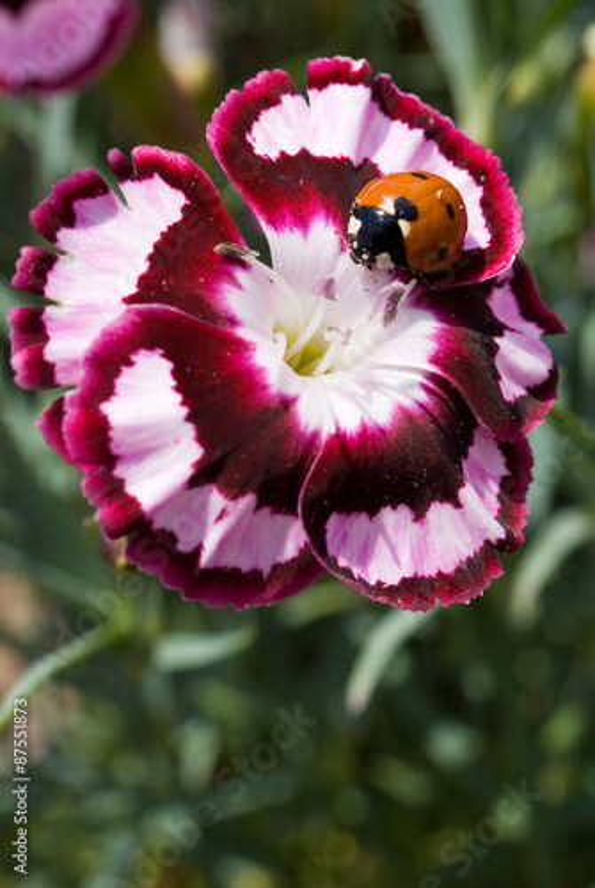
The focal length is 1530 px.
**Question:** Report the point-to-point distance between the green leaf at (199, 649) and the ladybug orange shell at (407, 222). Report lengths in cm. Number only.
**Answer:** 4

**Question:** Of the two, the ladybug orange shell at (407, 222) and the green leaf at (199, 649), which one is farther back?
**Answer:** green leaf

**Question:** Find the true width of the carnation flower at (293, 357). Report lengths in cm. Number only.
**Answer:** 3

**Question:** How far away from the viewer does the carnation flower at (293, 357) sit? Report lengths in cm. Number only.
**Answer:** 9

